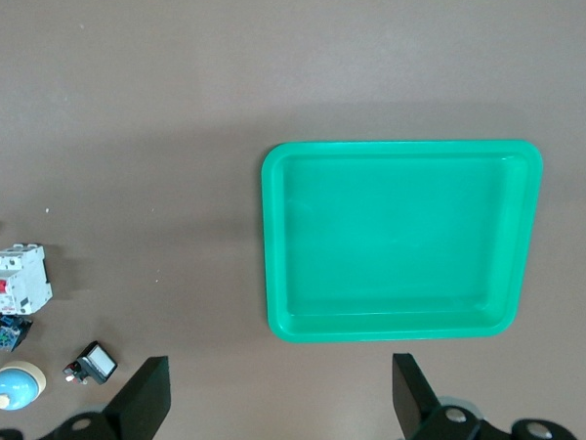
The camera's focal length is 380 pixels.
Prompt: what's the forward distance to the breaker at pixel (20,286) from the fingertips along the approach axis
Use millimeters. Leave out the unit.
Response: 278

Prompt: How far to the left or right of where the gripper is pointing is the breaker at pixel (20,286), in millimeters?
Response: 324 to the left

